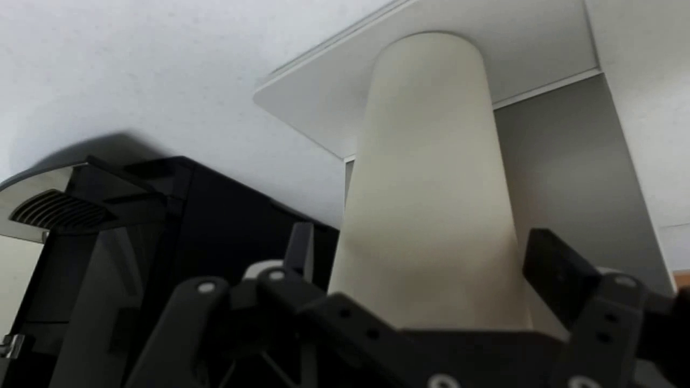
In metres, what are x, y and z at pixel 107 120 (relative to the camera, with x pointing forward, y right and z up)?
(0.311, -0.188, 0.059)

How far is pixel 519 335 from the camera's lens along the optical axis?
95 millimetres

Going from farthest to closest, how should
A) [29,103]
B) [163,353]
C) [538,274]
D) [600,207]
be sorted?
[29,103]
[600,207]
[538,274]
[163,353]

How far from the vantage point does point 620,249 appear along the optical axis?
180 millimetres

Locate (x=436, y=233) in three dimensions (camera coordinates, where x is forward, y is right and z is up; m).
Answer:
(0.140, 0.032, -0.013)

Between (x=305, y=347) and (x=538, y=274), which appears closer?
(x=305, y=347)

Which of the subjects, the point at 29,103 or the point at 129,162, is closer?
the point at 29,103

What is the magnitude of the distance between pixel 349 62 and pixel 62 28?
0.17 m

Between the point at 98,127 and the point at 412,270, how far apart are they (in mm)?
304

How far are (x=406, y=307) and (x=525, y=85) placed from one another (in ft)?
0.53

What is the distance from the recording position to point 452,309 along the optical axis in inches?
5.01

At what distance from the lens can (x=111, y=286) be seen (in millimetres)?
320

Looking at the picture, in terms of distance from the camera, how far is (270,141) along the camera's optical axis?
33.0 cm

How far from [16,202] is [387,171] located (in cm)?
39.1

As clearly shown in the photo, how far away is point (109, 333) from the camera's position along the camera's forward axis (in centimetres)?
30.0

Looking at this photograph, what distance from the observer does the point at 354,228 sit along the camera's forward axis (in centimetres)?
15.6

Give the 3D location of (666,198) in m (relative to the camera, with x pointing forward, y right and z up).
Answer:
(0.388, 0.312, -0.002)

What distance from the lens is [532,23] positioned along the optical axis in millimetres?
188

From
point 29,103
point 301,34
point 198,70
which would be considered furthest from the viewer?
point 29,103

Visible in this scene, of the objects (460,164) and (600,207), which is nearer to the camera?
(460,164)

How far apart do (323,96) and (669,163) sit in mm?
302

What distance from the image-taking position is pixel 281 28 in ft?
0.73

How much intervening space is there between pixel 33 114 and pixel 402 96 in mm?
301
